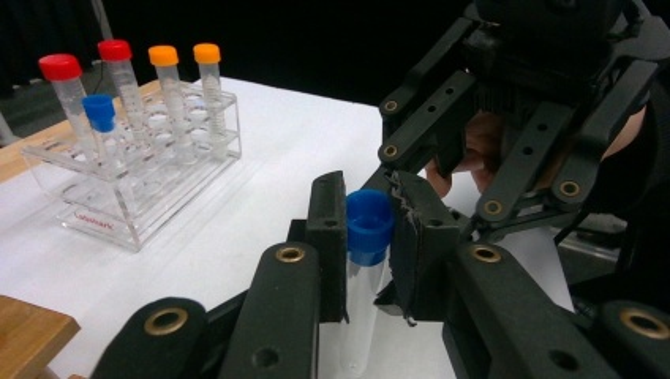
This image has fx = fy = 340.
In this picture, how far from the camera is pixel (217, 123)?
Depth: 0.330 meters.
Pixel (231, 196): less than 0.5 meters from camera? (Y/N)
Y
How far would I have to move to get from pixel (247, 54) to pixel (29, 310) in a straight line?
roughly 1.026 meters
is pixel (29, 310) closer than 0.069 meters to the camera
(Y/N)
N
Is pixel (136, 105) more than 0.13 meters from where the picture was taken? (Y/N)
Y
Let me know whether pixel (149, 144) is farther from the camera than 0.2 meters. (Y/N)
Y
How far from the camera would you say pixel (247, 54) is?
Maybe 1.038 meters.
